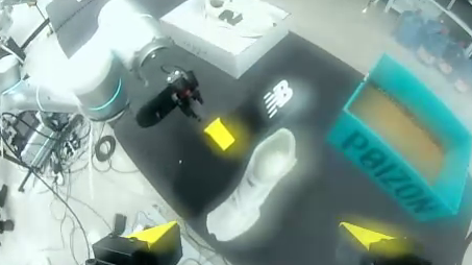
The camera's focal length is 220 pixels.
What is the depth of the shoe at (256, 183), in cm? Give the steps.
True size: about 28.1 cm
Edges: (217, 239), (292, 134)
Apparent size = sqrt((292 - 217)^2 + (239 - 134)^2) = 129 px
Depth = focal length * true size / apparent size = 220 * 28.1 / 129 = 47.9 cm
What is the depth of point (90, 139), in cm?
136.0
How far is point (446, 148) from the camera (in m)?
0.569
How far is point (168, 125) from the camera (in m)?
0.595
